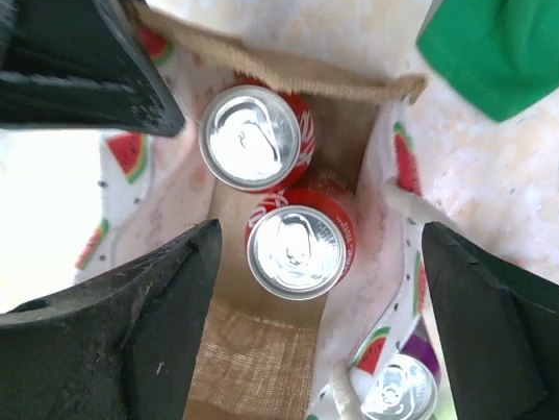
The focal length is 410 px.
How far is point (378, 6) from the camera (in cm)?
31.1
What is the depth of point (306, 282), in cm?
22.5
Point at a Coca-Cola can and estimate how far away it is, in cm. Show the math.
Position in the image: (255, 130)
Edges: (202, 119), (311, 157)
Apparent span = √((311 - 202)² + (157 - 119)²) = 115 px
Physical span ≈ 6.1 cm
Depth = focal length × physical span / apparent span = 410 × 6.1 / 115 = 21.7 cm
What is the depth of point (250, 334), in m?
0.32
